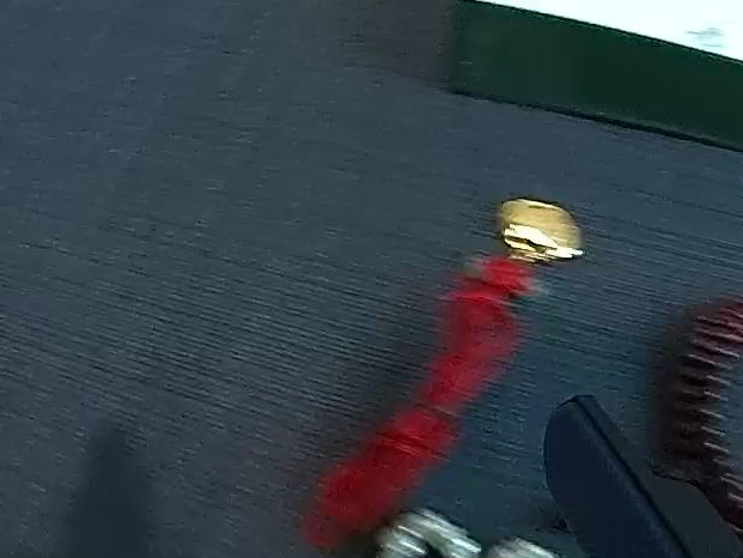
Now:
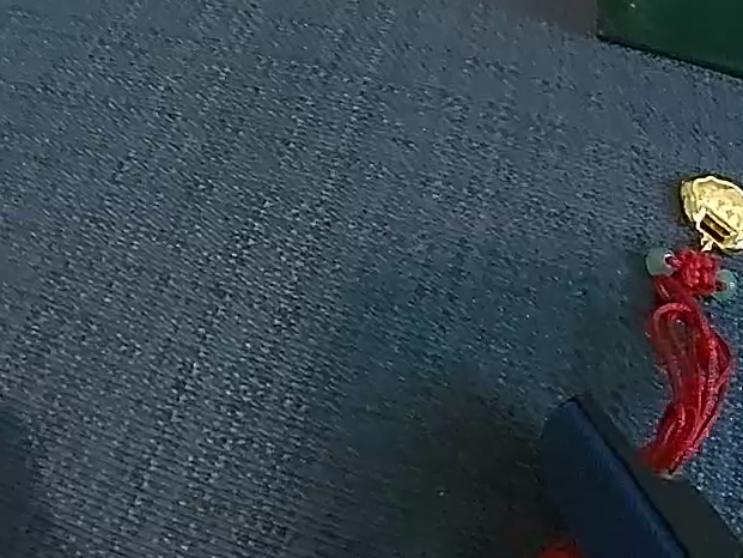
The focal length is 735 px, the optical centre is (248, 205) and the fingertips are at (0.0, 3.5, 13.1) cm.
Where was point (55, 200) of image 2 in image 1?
[7, 231]
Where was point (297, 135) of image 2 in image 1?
[191, 178]
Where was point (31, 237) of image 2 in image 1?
out of view
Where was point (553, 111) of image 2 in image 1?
[398, 152]
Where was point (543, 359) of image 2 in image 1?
[371, 344]
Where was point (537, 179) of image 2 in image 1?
[379, 206]
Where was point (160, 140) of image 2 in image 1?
[87, 184]
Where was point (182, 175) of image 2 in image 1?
[103, 211]
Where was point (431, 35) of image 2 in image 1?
[302, 93]
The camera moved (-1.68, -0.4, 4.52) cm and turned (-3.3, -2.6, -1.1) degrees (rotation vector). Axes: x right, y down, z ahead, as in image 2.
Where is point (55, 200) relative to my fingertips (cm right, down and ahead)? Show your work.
Same point in image 1: (7, 231)
Lens distortion: too large to triangulate
Depth by eye ≈ 14.9 cm
Right of the camera = (x - centre x) * depth / focal length = (55 - 248) * 14.9 / 735 = -3.9 cm
Down from the camera = (y - centre y) * depth / focal length = (200 - 205) * 14.9 / 735 = -0.1 cm
Offset = (right, down, depth) - fingertips = (-3.9, -0.1, 14.9) - (0.0, 3.5, 13.1) = (-3.9, -3.6, 1.8) cm
Between the fingers? no
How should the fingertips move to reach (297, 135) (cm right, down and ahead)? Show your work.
Same point in image 1: (191, 178)
Lens distortion: small
Corrected for the turn = (191, 178) rotated by (3.3, 2.6, 1.1) degrees = (225, 135)
Disparity in x = 225 - 297 = -72 px
Pixels from centre = 225 - 248 = -23 px
Depth = (focal length * move right - pixels from centre * move ahead) / disparity = (735 * (-1.68) - (-23) * 4.52) / (-72) = (-1234.8 - (-103.96)) / (-72) = -1130.84 / (-72) = 15.7 cm
Right of the camera = (x - centre x) * depth / focal length = (297 - 248) * 15.7 / 735 = 1.0 cm
Down from the camera = (y - centre y) * depth / focal length = (135 - 205) * 15.7 / 735 = -1.5 cm
Offset = (right, down, depth) - fingertips = (1.0, -1.5, 15.7) - (0.0, 3.5, 13.1) = (1.0, -5.0, 2.6) cm
Between the fingers? no
